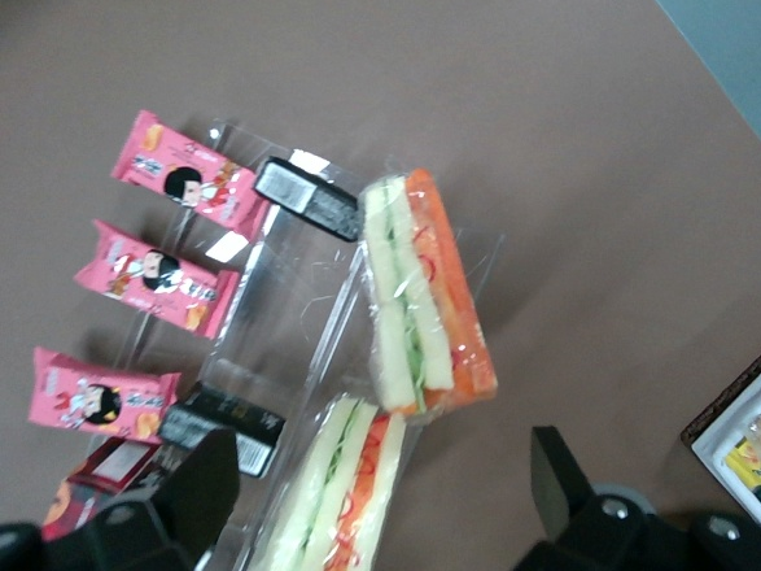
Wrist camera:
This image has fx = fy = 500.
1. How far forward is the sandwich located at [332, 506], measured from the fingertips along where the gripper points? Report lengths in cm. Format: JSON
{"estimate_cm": 10.7}
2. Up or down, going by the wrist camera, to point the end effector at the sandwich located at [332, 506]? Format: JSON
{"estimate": "down"}
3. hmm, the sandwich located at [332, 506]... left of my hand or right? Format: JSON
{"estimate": "left"}
